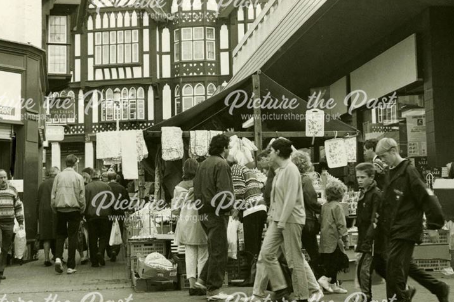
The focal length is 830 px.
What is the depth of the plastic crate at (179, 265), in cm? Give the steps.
Edge pixels: (178, 254), (183, 274)
Physical size ≈ 28.9 cm
Size in pixels = √((183 − 178)² + (274 − 254)²) = 21 px
Distance = focal length × physical size ÷ size in pixels = 830 × 28.9 ÷ 21 = 1142.2 cm
